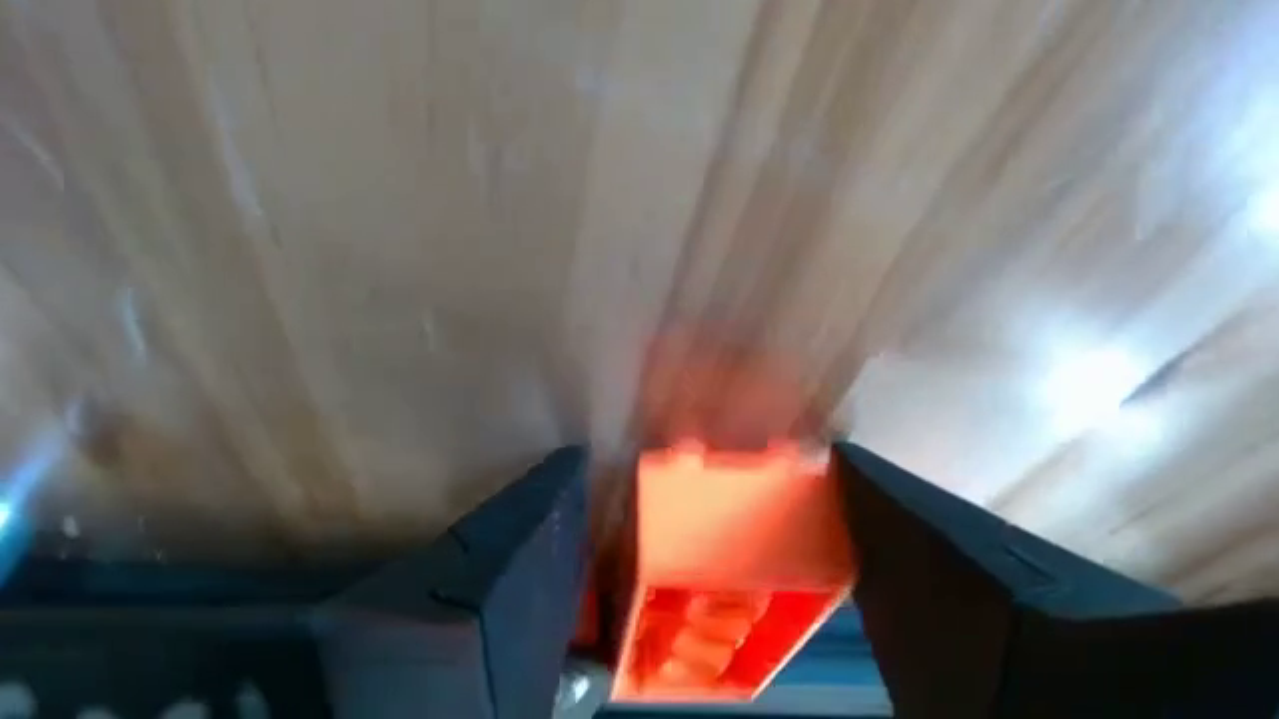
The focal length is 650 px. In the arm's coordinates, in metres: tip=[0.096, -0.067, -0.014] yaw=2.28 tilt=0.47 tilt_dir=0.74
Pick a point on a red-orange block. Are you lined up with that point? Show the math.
Red-orange block: at (728, 560)
Going straight down, the gripper lands at: (712, 472)
Gap right in the image ≈ 0.000 m
Gap up in the image ≈ 0.006 m (as if seen from straight overhead; perspective puts the point's pixel below the landing spot)
Image right, in the arm's axes = (cos(yaw), sin(yaw)) = (cos(2.28), sin(2.28)) = (-0.651, 0.759)
Image up, in the arm's axes = (-sin(yaw), cos(yaw)) = (-0.759, -0.651)
Move = gap right × image right + gap up × image up = 0.000 × (-0.651, 0.759) + 0.006 × (-0.759, -0.651) = (-0.005, -0.004) m
New position = tip + move = (0.096, -0.067) + (-0.005, -0.004) = (0.091, -0.071) m
Length of the move = √((-0.005)² + (-0.004)²) = 0.006 m
Lined up (within 0.02 m)? 0.006 < 0.02, so yes
